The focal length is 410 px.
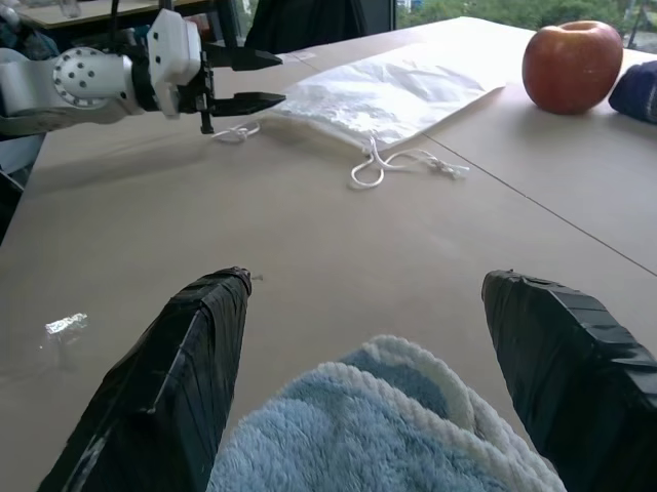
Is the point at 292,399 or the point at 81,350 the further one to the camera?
the point at 81,350

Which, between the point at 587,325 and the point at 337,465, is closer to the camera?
the point at 587,325

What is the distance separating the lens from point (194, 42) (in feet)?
1.113

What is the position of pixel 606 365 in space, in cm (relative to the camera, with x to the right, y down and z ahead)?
(4.3, 1.8, 6.1)

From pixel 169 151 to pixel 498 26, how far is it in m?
0.631

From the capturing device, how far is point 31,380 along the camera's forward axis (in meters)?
0.216

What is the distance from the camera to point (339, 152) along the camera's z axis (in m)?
0.390

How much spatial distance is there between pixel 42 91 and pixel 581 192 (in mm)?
464

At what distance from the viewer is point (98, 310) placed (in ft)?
0.826

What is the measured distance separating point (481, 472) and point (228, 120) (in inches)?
17.54

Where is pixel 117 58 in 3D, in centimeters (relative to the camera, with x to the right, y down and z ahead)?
(-18.7, -17.2, 36.3)

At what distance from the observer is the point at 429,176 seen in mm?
339

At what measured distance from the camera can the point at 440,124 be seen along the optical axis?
419 mm

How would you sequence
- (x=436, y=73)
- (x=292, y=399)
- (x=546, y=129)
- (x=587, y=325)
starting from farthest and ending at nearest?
(x=436, y=73) → (x=546, y=129) → (x=292, y=399) → (x=587, y=325)

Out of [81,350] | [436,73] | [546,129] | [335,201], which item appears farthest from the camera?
[436,73]

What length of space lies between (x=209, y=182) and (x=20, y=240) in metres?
0.158

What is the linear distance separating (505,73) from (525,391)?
54.0 centimetres

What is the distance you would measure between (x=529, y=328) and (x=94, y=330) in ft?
0.787

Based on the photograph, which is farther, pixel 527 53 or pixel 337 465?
pixel 527 53

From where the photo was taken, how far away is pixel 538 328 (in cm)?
7.7

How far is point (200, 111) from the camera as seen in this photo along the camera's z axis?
0.392 metres

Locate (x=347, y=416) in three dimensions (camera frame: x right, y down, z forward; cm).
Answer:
(0.8, 6.0, 14.5)

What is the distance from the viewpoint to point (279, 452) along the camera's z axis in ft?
0.462
